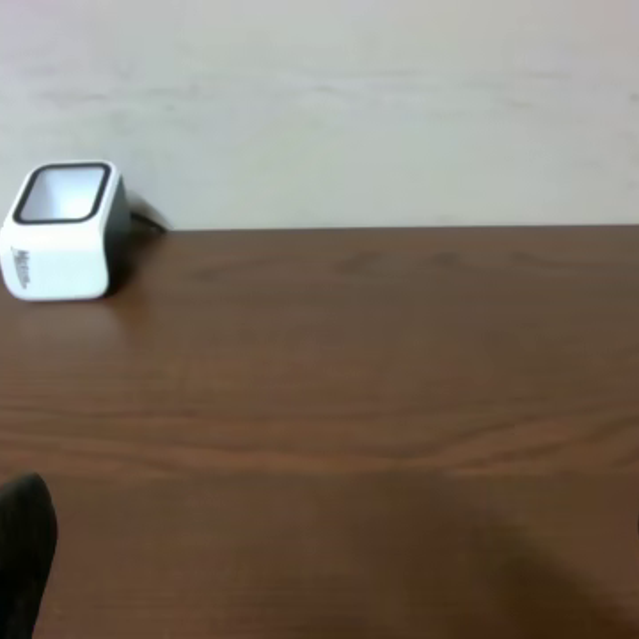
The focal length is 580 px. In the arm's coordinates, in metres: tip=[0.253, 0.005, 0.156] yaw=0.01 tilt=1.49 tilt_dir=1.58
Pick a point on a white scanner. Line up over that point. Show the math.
White scanner: pixel (61, 231)
Where the gripper would land: below the image
Gap right in the image: about -0.227 m
Gap up in the image: about 0.365 m
Image right, in the arm's axes = (cos(yaw), sin(yaw)) = (cos(0.01), sin(0.01)) = (1.000, 0.010)
Image up, in the arm's axes = (-sin(yaw), cos(yaw)) = (-0.010, 1.000)
Move = gap right * image right + gap up * image up = -0.227 * (1.000, 0.010) + 0.365 * (-0.010, 1.000) = (-0.231, 0.363) m
Target = tip + move = (0.253, 0.005) + (-0.231, 0.363) = (0.022, 0.368) m
Distance to move = sqrt((-0.231)^2 + 0.363^2) = 0.430 m
Lined up to begin with (within 0.02 m)? 0.430 >= 0.02, so no
